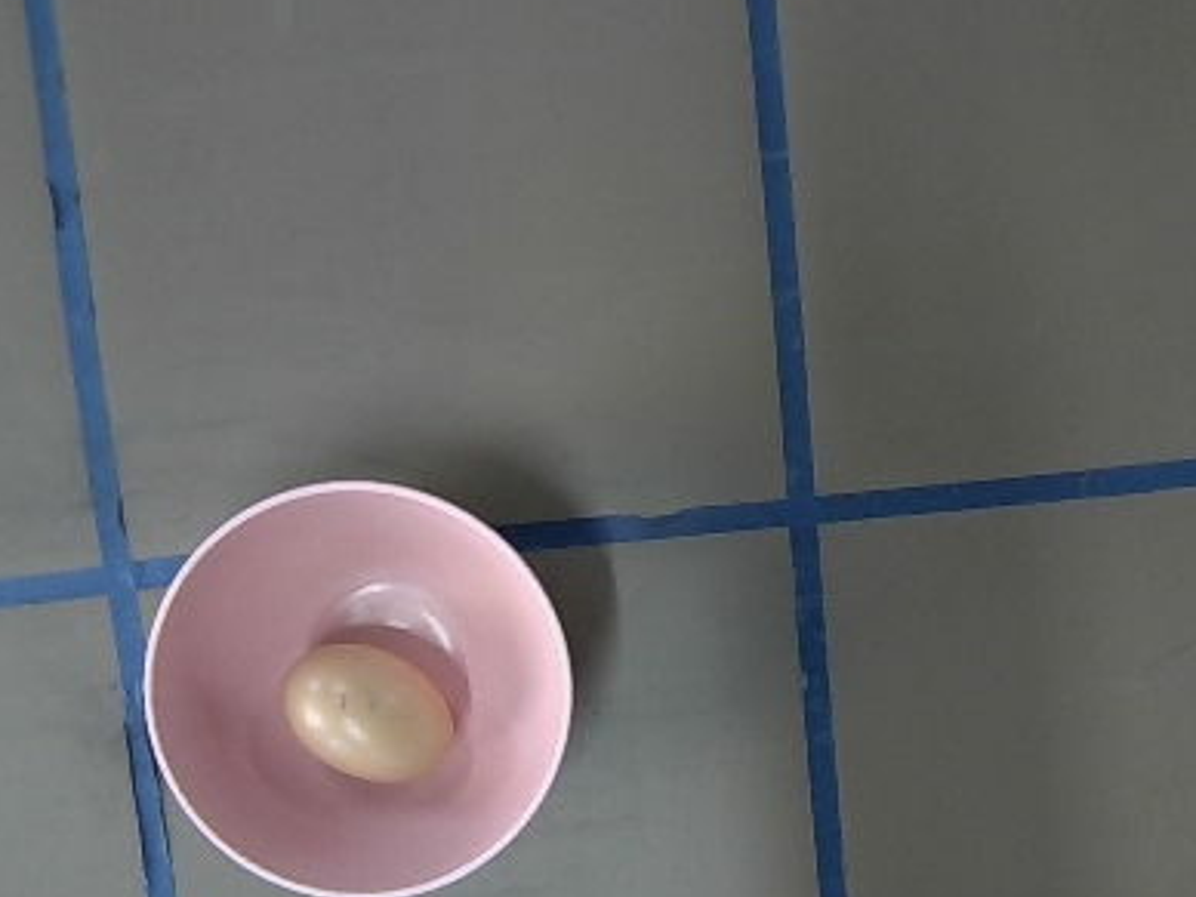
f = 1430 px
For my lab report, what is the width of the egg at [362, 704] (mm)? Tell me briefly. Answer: Probably around 58 millimetres.
